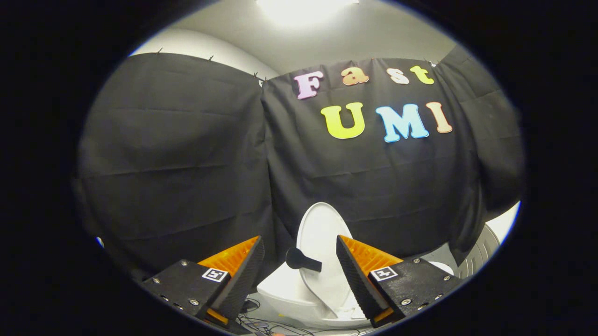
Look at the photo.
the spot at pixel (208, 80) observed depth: 79 cm
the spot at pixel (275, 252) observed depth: 100 cm
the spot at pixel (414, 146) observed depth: 88 cm
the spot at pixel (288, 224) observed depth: 118 cm
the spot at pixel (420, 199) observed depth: 86 cm
